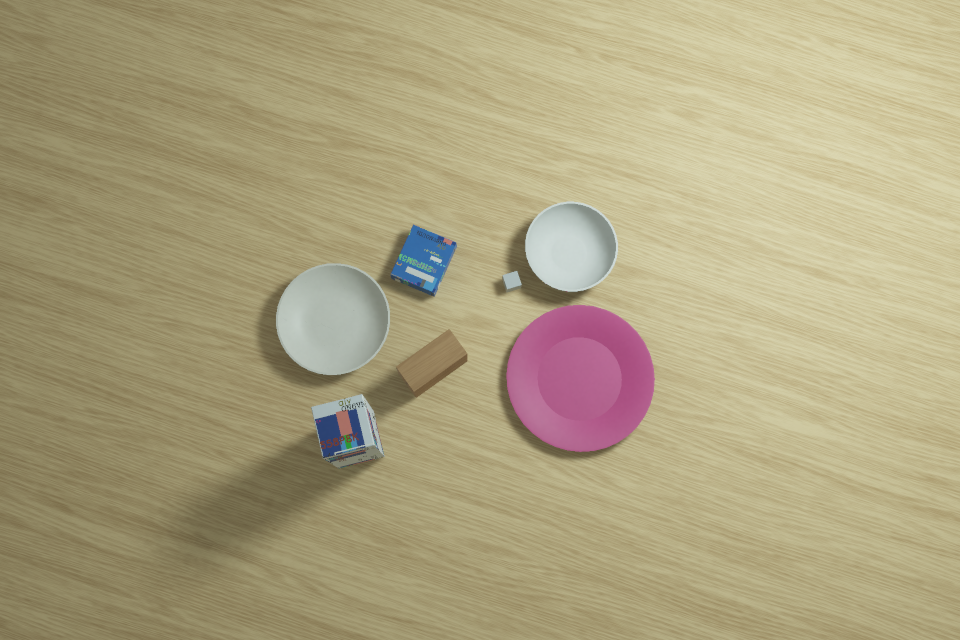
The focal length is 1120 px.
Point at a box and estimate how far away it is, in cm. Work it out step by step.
Position in the image: (347, 431)
Edge pixels: (318, 439), (376, 425)
Size in pixels = √((376 − 318)² + (439 − 425)²) = 60 px
True size ≈ 7.8 cm
Depth = focal length × true size / size in pixels = 1120 × 7.8 / 60 = 145.6 cm
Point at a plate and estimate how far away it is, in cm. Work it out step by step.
Position in the image: (580, 378)
Edge pixels: (528, 325), (632, 430)
Size in pixels = √((632 − 528)² + (430 − 325)²) = 148 px
True size ≈ 21.7 cm
Depth = focal length × true size / size in pixels = 1120 × 21.7 / 148 = 164.2 cm
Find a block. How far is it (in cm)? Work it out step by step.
Position in the image: (432, 363)
Edge pixels: (405, 382), (459, 344)
Size in pixels = √((459 − 405)² + (382 − 344)²) = 66 px
True size ≈ 9.5 cm
Depth = focal length × true size / size in pixels = 1120 × 9.5 / 66 = 161.2 cm
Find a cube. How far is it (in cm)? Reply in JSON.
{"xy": [511, 281], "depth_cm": 167.0}
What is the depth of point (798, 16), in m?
1.786
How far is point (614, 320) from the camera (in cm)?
166.7
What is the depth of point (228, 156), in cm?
172.7
